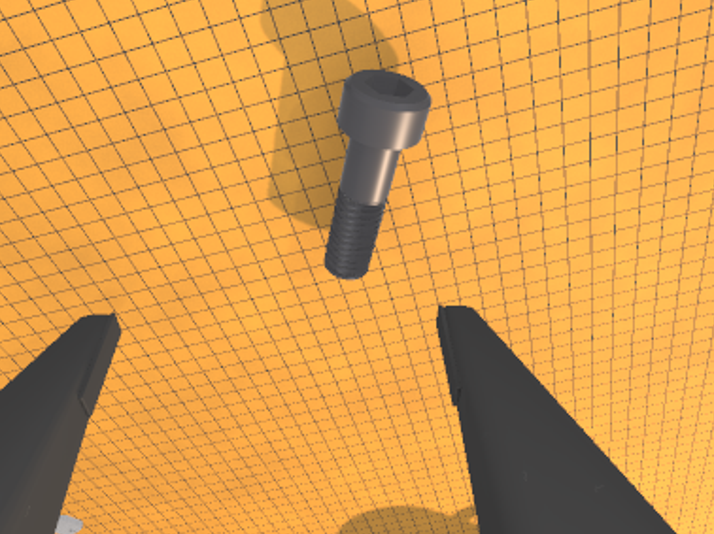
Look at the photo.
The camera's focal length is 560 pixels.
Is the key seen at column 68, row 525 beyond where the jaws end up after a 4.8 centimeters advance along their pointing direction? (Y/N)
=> Y
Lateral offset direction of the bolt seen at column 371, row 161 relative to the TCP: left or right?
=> right
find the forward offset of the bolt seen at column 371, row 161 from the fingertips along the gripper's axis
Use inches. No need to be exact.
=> 3
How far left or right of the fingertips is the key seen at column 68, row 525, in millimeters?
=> 166 to the left
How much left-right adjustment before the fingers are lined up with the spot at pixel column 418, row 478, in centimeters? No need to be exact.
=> 7 to the right
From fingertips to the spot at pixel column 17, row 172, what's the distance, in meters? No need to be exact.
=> 0.16
